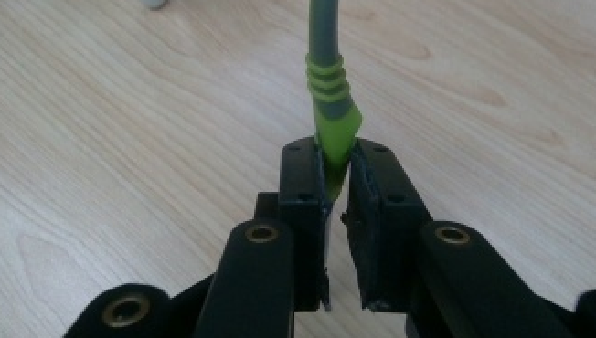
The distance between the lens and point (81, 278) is 19 centimetres.
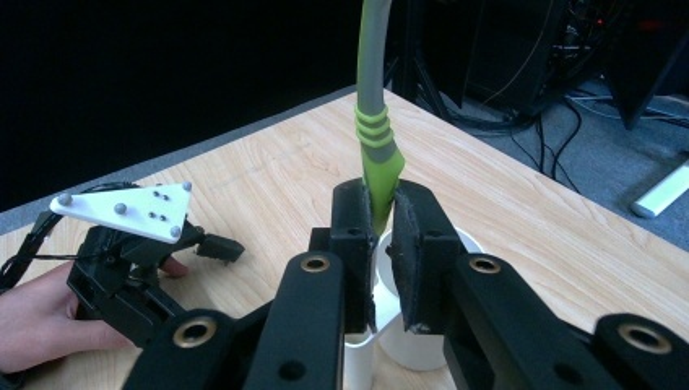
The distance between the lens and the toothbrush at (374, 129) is 9 centimetres.
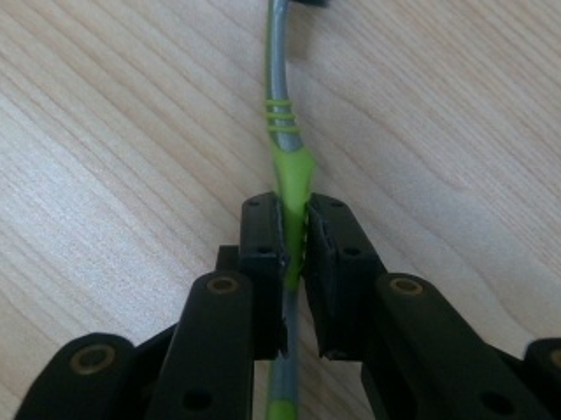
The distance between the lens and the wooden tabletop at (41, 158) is 11 centimetres.
